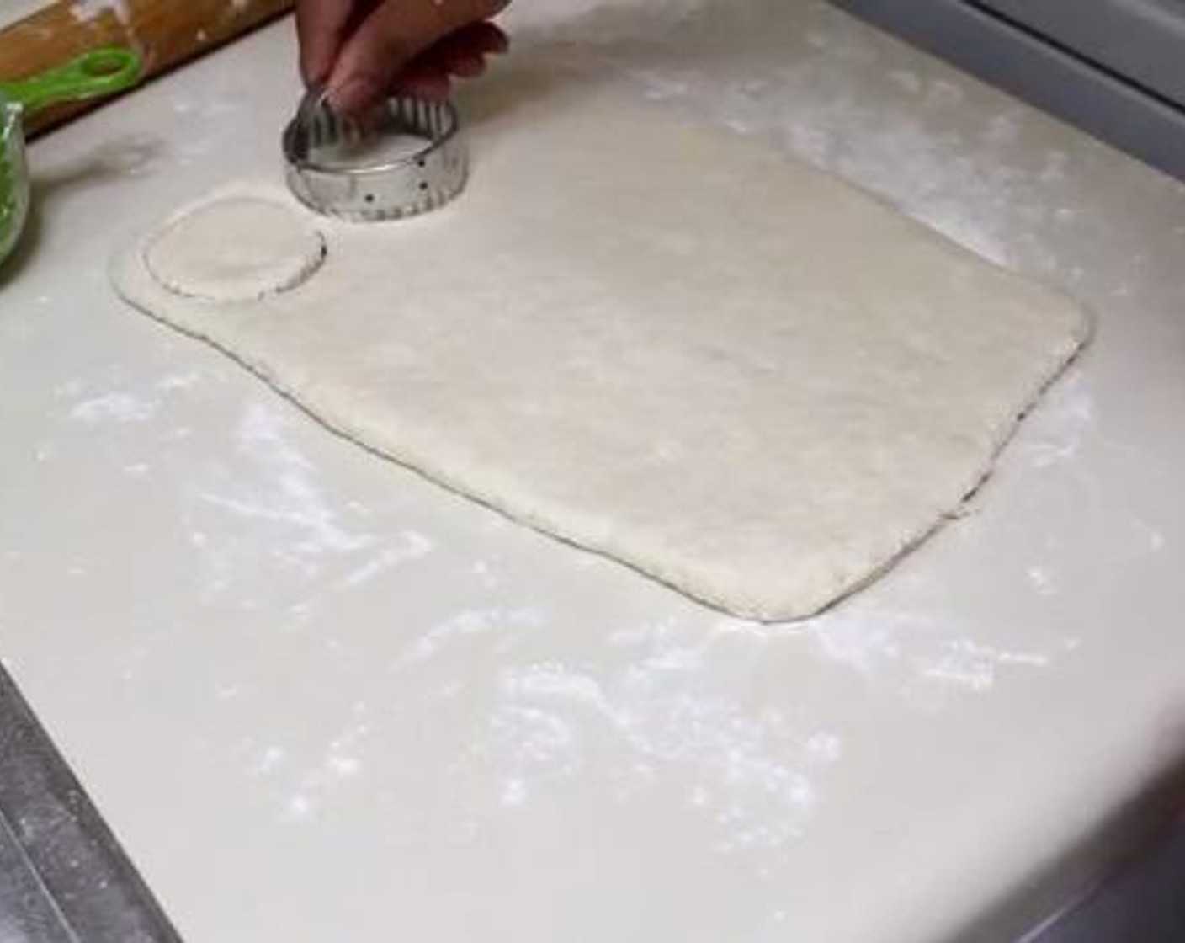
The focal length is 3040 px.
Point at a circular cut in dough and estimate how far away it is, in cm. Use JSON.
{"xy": [235, 252], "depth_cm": 118.7}
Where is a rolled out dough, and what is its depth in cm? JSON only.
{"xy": [660, 347], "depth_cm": 113.7}
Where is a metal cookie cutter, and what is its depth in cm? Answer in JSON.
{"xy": [376, 158], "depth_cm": 123.1}
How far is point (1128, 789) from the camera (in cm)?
101.2
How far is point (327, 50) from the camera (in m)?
1.190
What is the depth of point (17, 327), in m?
1.177
